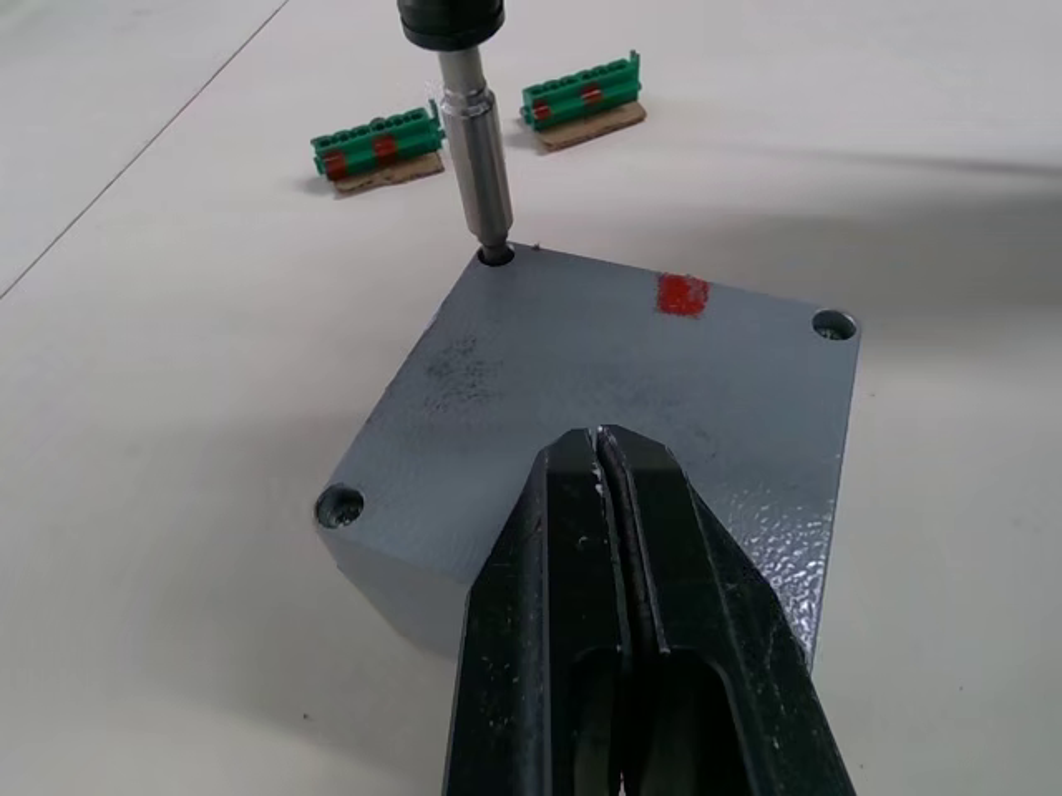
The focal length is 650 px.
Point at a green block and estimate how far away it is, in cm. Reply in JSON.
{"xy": [588, 92], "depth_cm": 24.0}
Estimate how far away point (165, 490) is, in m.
0.158
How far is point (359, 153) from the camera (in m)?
0.230
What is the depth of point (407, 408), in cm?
11.1
